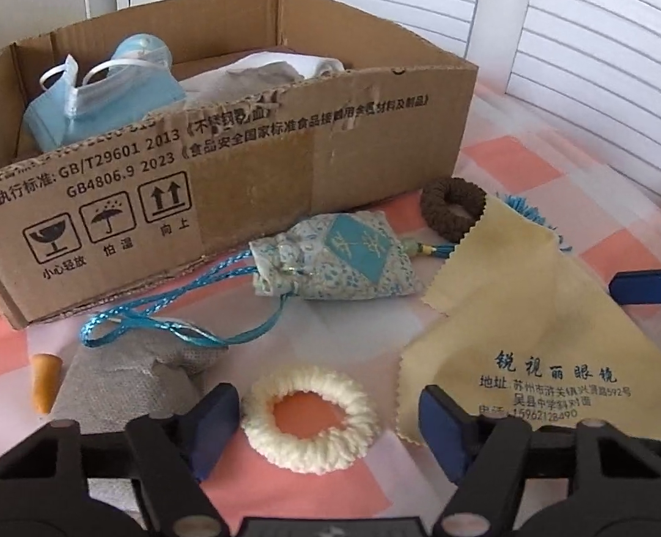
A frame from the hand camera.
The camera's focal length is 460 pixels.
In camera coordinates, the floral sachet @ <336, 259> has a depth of 18.3 centimetres.
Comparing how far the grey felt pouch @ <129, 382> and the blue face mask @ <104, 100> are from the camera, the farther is the blue face mask.
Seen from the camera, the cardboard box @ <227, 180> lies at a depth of 17.8 centimetres.
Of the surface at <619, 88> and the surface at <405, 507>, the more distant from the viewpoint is the surface at <619, 88>.
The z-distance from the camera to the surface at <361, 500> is 13.6 centimetres.
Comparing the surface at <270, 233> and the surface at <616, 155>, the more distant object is the surface at <616, 155>.
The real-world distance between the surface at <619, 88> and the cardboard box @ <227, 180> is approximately 37.4 centimetres.
